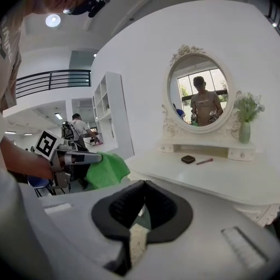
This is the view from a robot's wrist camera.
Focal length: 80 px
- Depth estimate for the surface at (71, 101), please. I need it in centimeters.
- Around 214.2 cm.
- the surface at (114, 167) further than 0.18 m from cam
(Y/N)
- Y
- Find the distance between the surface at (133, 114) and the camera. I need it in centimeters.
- Approximately 111.4 cm.
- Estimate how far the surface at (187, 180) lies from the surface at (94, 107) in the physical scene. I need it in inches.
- roughly 79.2 in
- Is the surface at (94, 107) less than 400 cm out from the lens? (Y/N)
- Y
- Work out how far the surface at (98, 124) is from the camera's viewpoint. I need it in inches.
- The depth is 69.2 in.
